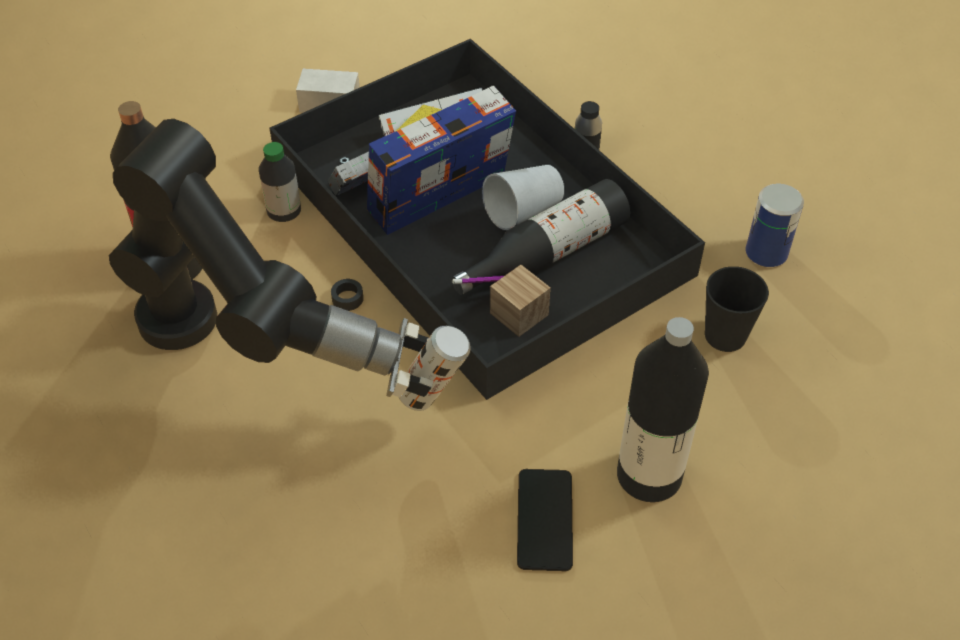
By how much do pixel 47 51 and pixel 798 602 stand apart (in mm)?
1607

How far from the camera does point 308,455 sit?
5.243 ft

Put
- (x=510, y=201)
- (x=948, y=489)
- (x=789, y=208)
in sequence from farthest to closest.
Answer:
1. (x=510, y=201)
2. (x=789, y=208)
3. (x=948, y=489)

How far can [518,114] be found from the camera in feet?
6.66

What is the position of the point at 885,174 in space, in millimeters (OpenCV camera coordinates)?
(670, -240, 1948)

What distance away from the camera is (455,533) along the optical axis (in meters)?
1.52

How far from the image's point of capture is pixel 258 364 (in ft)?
5.57

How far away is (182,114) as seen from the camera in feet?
6.70

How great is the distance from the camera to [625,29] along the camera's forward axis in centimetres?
219.5

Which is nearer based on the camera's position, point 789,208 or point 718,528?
point 718,528

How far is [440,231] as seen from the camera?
6.104ft

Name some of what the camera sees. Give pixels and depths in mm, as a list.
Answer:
- box (438, 159): 1775 mm
- cup (735, 297): 1713 mm

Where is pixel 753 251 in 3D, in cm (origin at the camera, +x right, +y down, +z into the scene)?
(41.8, -10.5, 180.4)

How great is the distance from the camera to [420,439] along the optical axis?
1615 mm

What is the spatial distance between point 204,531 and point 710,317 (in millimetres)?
751

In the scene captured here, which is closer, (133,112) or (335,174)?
(133,112)

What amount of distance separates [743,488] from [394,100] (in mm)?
911

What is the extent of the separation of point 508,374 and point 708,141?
0.62 meters
